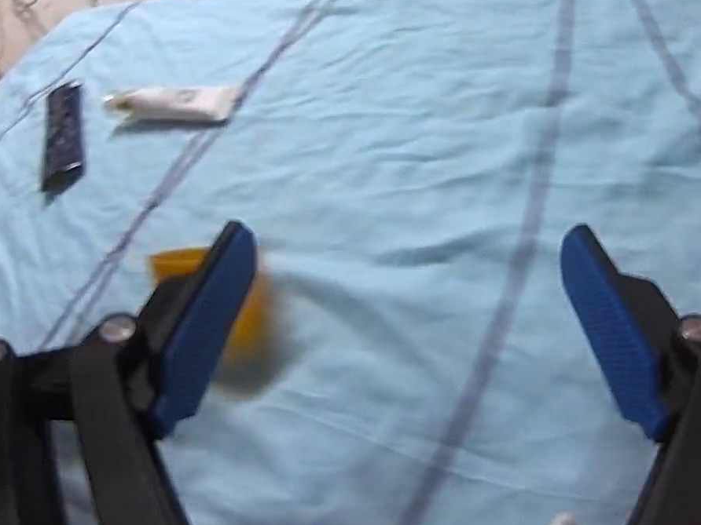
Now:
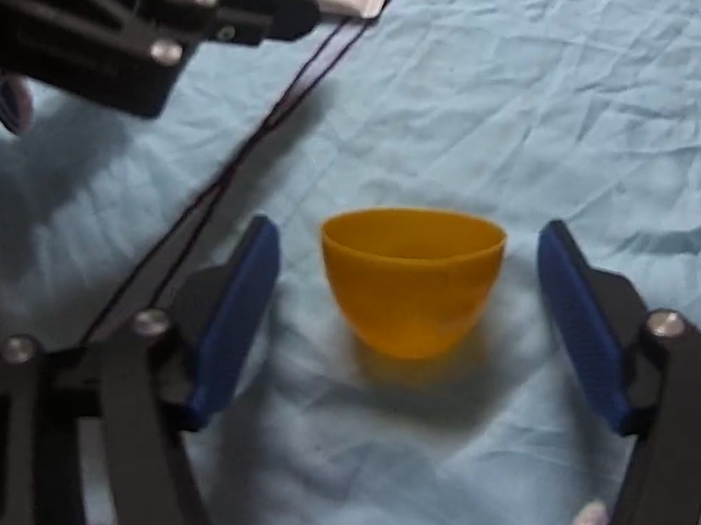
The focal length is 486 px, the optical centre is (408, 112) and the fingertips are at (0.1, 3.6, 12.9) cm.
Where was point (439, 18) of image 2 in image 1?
[271, 113]
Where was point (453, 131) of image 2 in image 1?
[267, 193]
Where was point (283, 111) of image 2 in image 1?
[162, 194]
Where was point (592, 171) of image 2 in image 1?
[363, 209]
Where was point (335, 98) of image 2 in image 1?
[195, 181]
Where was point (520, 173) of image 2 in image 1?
[308, 217]
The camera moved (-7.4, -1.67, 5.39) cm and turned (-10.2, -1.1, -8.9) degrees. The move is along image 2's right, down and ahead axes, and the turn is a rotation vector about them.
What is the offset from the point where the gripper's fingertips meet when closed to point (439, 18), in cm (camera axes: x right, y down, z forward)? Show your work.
Same point in image 1: (271, 113)
Lens distortion: small
Corrected for the turn = (271, 113) rotated by (10.2, 1.1, 8.9) degrees = (287, 5)
Parallax in x = 287 - 439 = -152 px
Pixels from centre = 287 - 408 = -121 px
Depth = (focal length × move right - pixels from centre × move ahead) / parallax = (486 × (-7.4) - (-121) × 5.39) / (-152) = (-3596.4 - (-652.19)) / (-152) = -2944.21 / (-152) = 19.4 cm
Right of the camera = (x - centre x) × depth / focal length = (439 - 408) × 19.4 / 486 = 1.2 cm
Down from the camera = (y - centre y) × depth / focal length = (18 - 112) × 19.4 / 486 = -3.8 cm
Offset = (right, down, depth) - fingertips = (1.2, -3.8, 19.4) - (0.1, 3.6, 12.9) = (1.1, -7.4, 6.5) cm
Would closing now pinch that exact spot? no
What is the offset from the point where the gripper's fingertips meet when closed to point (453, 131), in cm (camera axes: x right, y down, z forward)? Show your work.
Same point in image 1: (267, 193)
Lens distortion: small
Corrected for the turn = (267, 193) rotated by (10.2, 1.1, 8.9) degrees = (274, 84)
Parallax in x = 274 - 453 = -179 px
Pixels from centre = 274 - 408 = -134 px
Depth = (focal length × move right - pixels from centre × move ahead) / parallax = (486 × (-7.4) - (-134) × 5.39) / (-179) = (-3596.4 - (-722.26)) / (-179) = -2874.14 / (-179) = 16.1 cm
Right of the camera = (x - centre x) × depth / focal length = (453 - 408) × 16.1 / 486 = 1.5 cm
Down from the camera = (y - centre y) × depth / focal length = (131 - 112) × 16.1 / 486 = 0.6 cm
Offset = (right, down, depth) - fingertips = (1.5, 0.6, 16.1) - (0.1, 3.6, 12.9) = (1.4, -3.0, 3.2) cm
Would closing now pinch that exact spot? no
